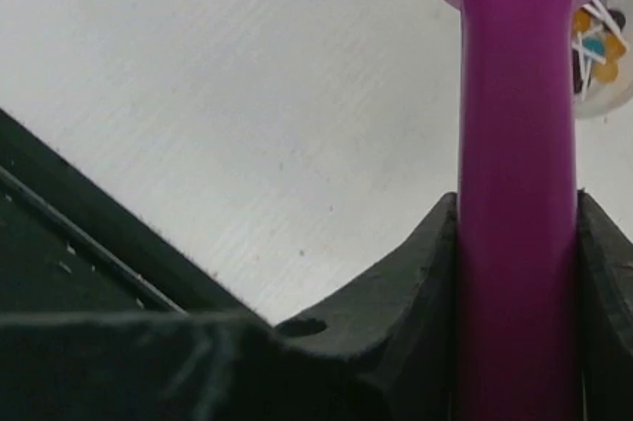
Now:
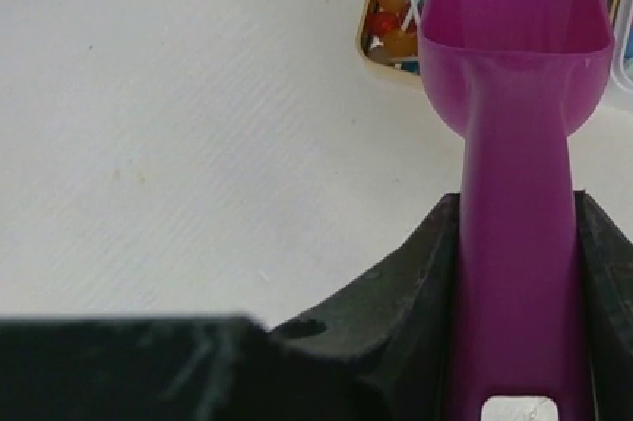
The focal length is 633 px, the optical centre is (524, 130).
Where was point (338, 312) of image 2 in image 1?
on the gripper
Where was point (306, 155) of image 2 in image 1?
out of view
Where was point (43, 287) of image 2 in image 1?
out of view
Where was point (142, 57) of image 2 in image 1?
out of view
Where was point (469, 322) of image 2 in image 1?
on the gripper
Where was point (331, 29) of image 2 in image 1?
out of view
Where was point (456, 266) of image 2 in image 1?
on the gripper
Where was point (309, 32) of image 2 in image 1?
out of view
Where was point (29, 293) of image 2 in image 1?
out of view
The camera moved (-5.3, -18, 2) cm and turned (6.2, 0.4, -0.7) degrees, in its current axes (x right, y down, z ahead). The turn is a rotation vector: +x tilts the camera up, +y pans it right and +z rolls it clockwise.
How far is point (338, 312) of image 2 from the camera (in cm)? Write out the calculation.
Match in image 1: it moves with the camera, so can't triangulate
Depth by eye ≈ 8.1 cm
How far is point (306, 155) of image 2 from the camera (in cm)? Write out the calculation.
Match in image 1: out of view, so can't triangulate
Depth by eye ≈ 32.8 cm
